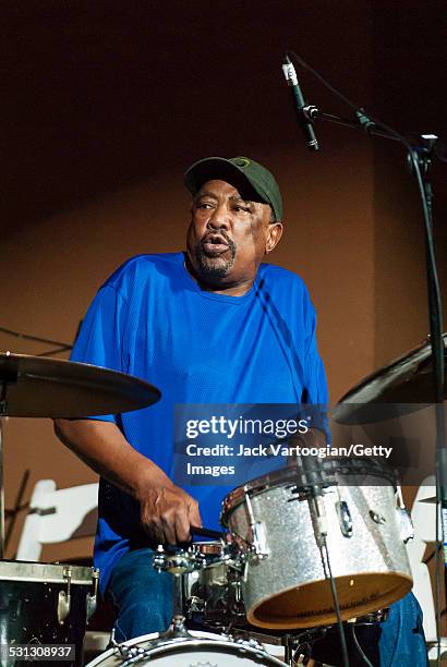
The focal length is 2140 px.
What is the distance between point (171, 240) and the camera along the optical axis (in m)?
7.48

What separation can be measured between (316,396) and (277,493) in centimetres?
167

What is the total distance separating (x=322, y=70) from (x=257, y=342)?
2.10 metres

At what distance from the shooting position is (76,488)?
7102 millimetres

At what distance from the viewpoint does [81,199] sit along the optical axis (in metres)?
7.49

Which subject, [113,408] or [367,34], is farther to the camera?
[367,34]

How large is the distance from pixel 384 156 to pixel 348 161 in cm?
13

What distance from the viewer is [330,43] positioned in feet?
25.1

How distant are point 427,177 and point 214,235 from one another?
71.1 inches

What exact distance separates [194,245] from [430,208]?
6.33 feet

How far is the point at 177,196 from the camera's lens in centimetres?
754

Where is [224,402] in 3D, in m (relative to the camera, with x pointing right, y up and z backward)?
(0.00, -0.18, -5.56)

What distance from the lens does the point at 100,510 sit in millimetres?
5320

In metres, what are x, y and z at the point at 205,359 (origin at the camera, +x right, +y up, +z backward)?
(-0.05, -0.07, -5.62)

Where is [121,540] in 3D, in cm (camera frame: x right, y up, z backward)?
(-24, -50, -514)

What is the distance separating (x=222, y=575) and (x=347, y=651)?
0.30 meters

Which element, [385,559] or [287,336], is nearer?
[385,559]

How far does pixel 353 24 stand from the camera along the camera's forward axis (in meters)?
7.69

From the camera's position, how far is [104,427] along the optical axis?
5082 mm

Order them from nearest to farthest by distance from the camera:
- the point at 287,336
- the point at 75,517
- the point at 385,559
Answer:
1. the point at 385,559
2. the point at 287,336
3. the point at 75,517

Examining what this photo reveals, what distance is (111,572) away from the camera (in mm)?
5016

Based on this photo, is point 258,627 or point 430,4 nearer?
point 258,627

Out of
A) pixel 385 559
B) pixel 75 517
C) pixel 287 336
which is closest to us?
pixel 385 559
